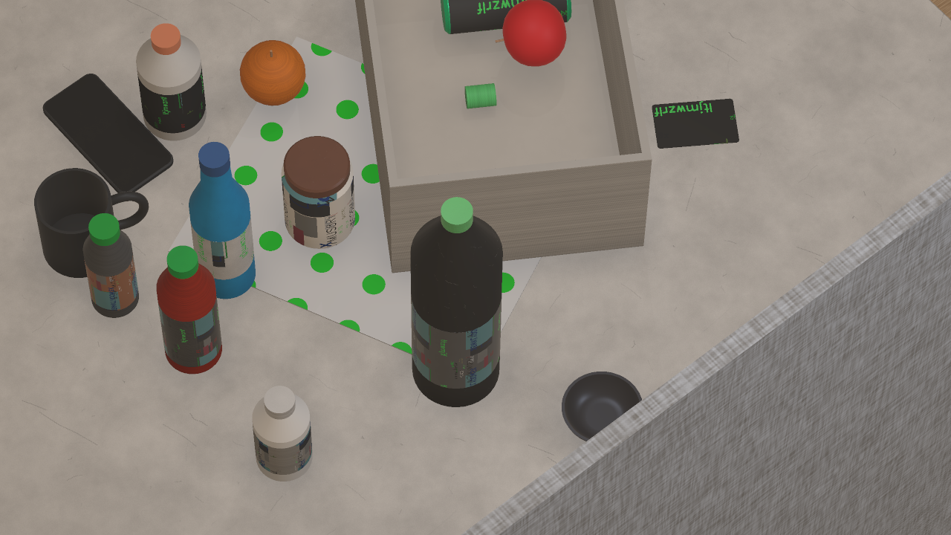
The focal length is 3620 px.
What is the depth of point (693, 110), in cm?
380.2
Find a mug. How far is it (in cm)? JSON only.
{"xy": [73, 215], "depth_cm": 372.8}
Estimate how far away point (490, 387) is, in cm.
362.5
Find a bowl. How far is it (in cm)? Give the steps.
Location: (596, 402)
Edge pixels: (565, 422), (624, 378)
Size in the image = √((624 − 565)² + (422 − 378)²) = 74 px
Real size ≈ 7.4 cm
Depth = focal length × real size ÷ size in the image = 3620 × 7.4 ÷ 74 = 362.0 cm
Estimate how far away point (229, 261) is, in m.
3.62
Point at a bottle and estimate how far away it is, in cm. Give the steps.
Location: (189, 313)
Edge pixels: (160, 313), (216, 305)
Size in the image = √((216 − 160)² + (313 − 305)²) = 57 px
Real size ≈ 5.6 cm
Depth = focal length × real size ÷ size in the image = 3620 × 5.6 ÷ 57 = 355.6 cm
